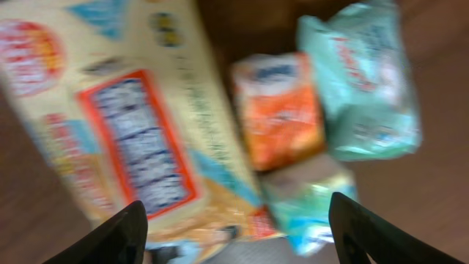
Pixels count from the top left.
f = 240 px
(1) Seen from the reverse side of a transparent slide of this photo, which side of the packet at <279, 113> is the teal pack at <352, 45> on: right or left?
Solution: left
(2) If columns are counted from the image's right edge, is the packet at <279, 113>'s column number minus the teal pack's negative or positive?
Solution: positive
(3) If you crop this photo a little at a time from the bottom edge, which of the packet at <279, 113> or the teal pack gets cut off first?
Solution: the packet
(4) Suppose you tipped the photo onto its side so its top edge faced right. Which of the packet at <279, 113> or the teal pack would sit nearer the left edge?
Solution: the packet
